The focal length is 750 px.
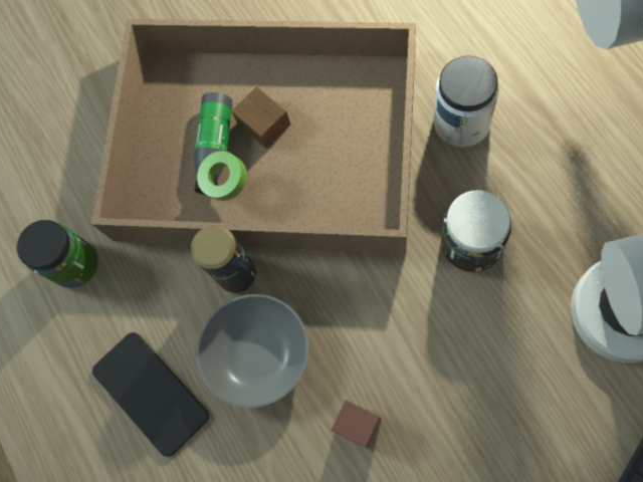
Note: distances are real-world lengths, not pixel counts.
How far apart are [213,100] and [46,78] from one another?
27.9 centimetres

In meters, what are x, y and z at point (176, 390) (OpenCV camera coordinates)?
(-0.184, 0.189, 0.960)

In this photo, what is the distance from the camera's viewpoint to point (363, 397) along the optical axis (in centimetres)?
94.0

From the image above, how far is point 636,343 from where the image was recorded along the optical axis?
88.7cm

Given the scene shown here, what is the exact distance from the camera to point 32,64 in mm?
1135

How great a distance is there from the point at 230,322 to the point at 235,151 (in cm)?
24.6

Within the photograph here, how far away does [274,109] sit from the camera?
3.348 ft

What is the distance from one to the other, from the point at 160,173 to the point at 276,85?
0.21 meters

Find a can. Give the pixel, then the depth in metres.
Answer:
(223, 258), 0.871 metres

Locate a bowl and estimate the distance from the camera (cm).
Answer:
[252,350], 96.8 cm

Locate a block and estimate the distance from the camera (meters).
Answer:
(261, 116), 1.019 meters

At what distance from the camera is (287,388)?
91.9 cm

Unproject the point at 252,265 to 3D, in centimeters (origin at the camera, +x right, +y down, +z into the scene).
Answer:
(-8.9, 3.2, 97.7)

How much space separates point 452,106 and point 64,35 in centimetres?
60.8

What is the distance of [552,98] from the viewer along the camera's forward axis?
102.9 cm

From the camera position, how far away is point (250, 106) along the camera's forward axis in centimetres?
102.6

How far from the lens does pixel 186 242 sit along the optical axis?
39.99 inches
